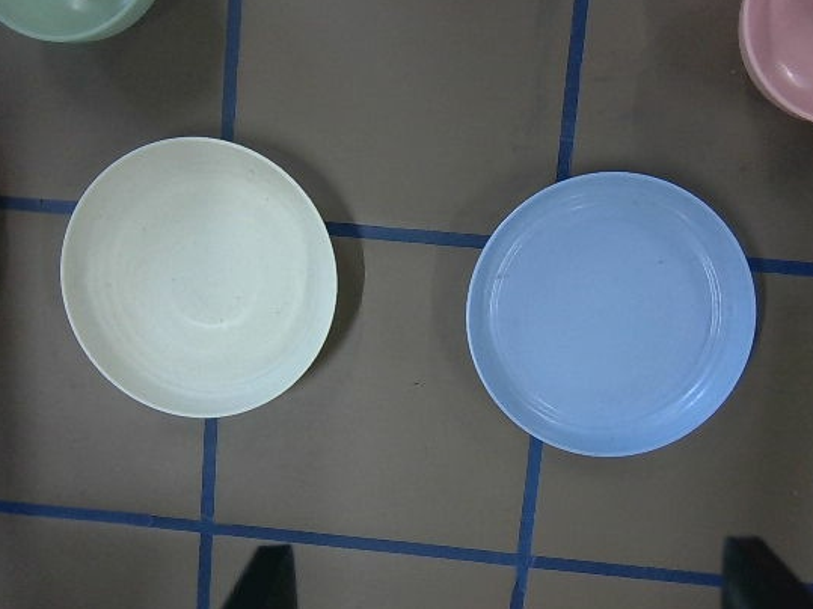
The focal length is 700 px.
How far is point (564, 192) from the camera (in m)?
0.49
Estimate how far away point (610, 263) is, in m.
0.51
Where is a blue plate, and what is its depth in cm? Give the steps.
Position in the image: (611, 300)
Edges: (468, 313), (754, 313)
Apparent size = 754 − 468 = 286 px
Real size ≈ 20.2 cm
Distance = focal length × real size / apparent size = 700 × 20.2 / 286 = 49.4 cm
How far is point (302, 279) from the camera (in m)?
0.51
